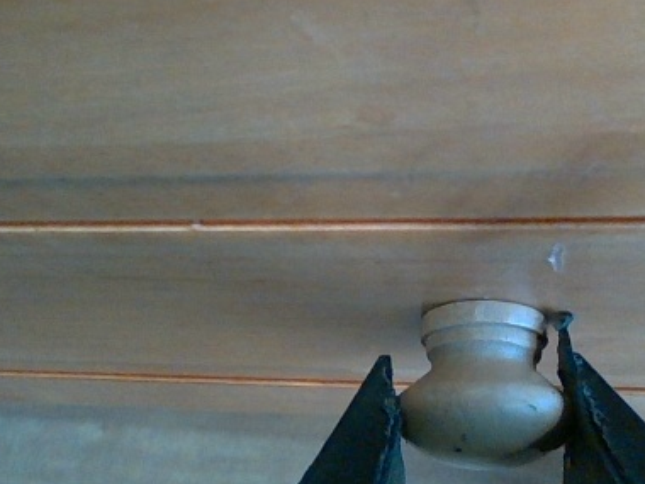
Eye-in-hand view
Does the width of the round knob located at (482, 384) exceed 3.7 centimetres? Format: JSON -> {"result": false}
What depth would a depth sensor at the camera report for the round knob located at (482, 384) (cm)? Format: JSON -> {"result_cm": 8.4}
